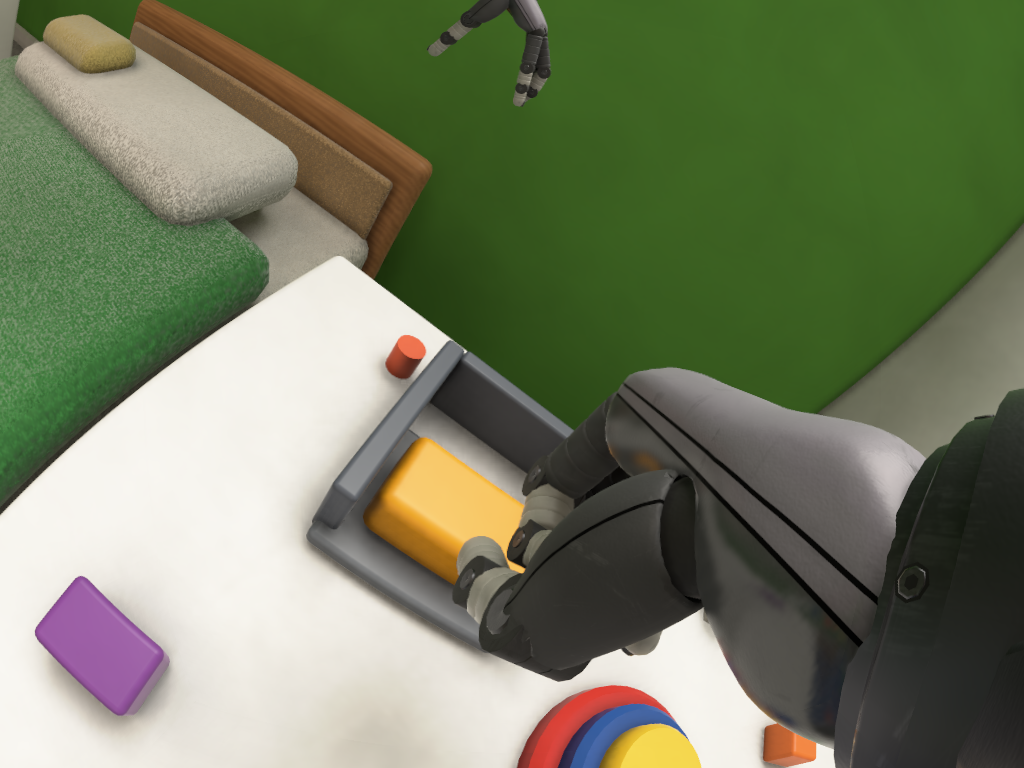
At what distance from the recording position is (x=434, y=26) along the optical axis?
95.6 cm

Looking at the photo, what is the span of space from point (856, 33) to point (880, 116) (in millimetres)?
213

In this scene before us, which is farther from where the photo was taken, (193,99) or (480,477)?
(193,99)

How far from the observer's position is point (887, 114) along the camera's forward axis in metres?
0.743

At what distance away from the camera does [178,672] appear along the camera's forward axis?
0.140m

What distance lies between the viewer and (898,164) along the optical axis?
2.611 ft

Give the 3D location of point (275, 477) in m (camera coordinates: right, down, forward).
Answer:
(-0.128, 0.051, 0.229)

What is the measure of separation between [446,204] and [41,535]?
124.5cm

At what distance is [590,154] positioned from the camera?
3.464 feet

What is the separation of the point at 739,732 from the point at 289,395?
0.430m

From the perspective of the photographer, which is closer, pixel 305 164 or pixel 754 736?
pixel 754 736

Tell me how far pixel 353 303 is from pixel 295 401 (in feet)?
0.358

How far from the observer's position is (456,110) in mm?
1078

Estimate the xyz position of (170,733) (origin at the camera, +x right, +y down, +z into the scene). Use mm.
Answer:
(-143, 147, 120)

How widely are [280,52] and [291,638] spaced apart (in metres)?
1.572

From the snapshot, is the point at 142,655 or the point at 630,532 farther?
the point at 142,655

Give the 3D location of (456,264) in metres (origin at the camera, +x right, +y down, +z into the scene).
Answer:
(-0.162, -0.348, 1.332)

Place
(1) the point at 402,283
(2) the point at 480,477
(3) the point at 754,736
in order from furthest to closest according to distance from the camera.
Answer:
1. (1) the point at 402,283
2. (3) the point at 754,736
3. (2) the point at 480,477

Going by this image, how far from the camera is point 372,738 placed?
0.170 metres

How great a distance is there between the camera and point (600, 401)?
4.750 feet

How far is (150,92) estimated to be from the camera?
60.3 centimetres

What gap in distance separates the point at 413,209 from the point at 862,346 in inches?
53.45

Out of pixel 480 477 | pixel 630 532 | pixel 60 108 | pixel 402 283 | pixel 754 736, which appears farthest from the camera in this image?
pixel 402 283
